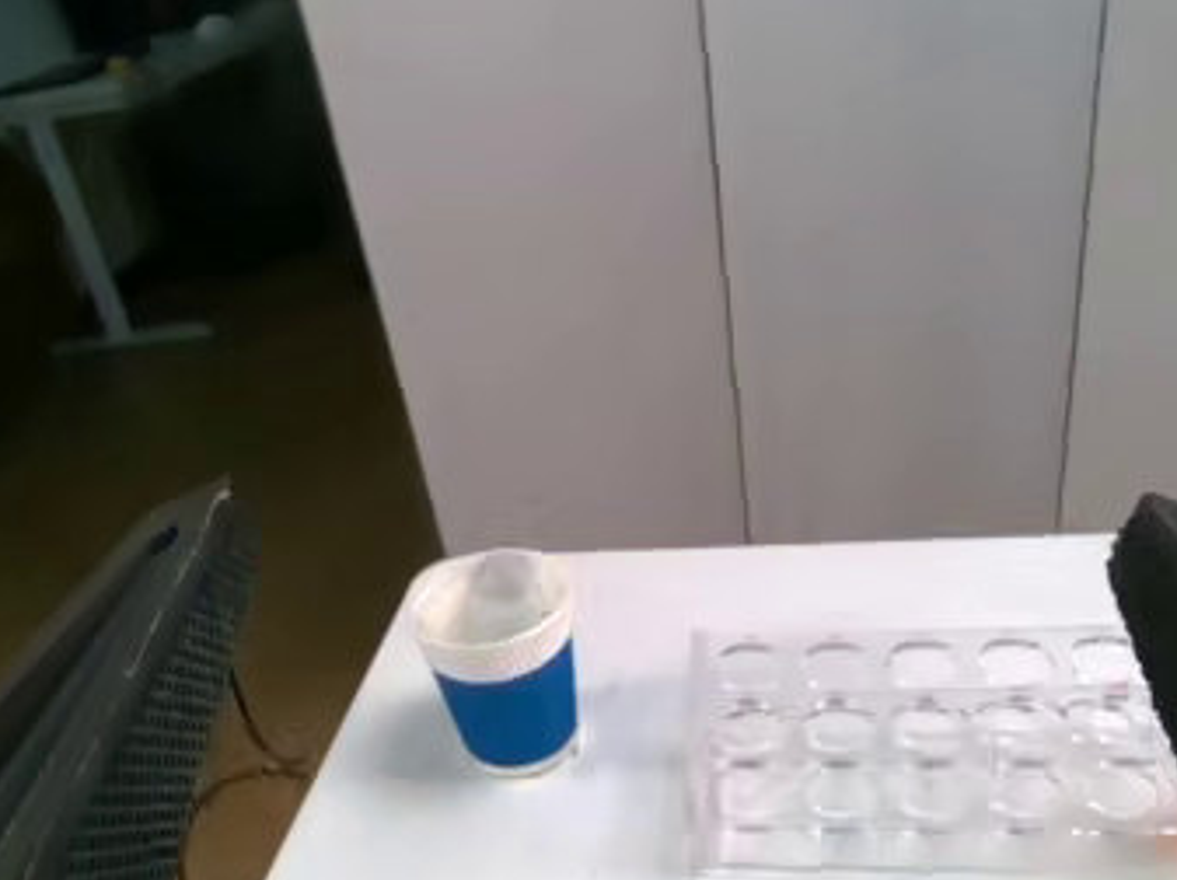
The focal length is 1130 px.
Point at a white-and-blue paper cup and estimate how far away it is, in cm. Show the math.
Pixel: (494, 602)
Edge pixels: (489, 553), (501, 772)
Span in the image = √((501 − 489)² + (772 − 553)²) = 219 px
True span ≈ 10.7 cm
Distance from the camera = focal length × true span ÷ span in the image = 1130 × 10.7 ÷ 219 = 55.2 cm
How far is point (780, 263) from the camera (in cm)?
129.1
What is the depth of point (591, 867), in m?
0.503
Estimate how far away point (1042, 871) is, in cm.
46.2
